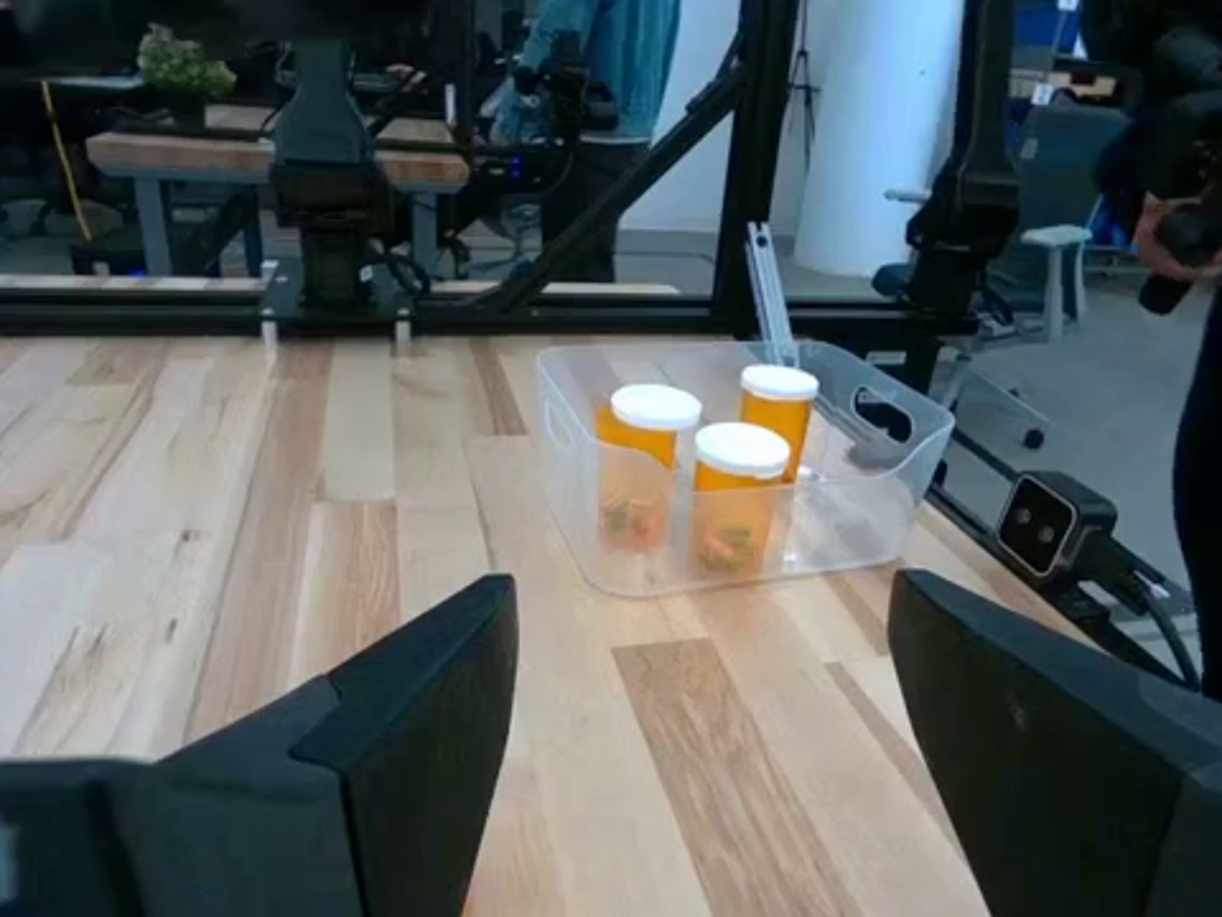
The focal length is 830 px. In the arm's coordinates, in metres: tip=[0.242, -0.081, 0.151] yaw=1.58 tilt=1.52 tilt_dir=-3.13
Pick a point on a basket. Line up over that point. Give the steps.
Basket: at (861, 485)
Going straight down, the gripper lands: below the picture
Offset right in the picture ≈ 0.109 m
Offset up in the picture ≈ 0.279 m
Picture right, in the arm's axes = (cos(yaw), sin(yaw)) = (cos(1.58), sin(1.58)) = (-0.009, 1.000)
Picture up, in the arm's axes = (-sin(yaw), cos(yaw)) = (-1.000, -0.009)
Move = offset right · picture right + offset up · picture up = 0.109 · (-0.009, 1.000) + 0.279 · (-1.000, -0.009) = (-0.280, 0.106) m
New position = tip + move = (0.242, -0.081) + (-0.280, 0.106) = (-0.038, 0.025) m
Length of the move = √((-0.280)² + 0.106²) = 0.299 m
Lined up before the move (within 0.02 m)? 0.299 ≥ 0.02, so no
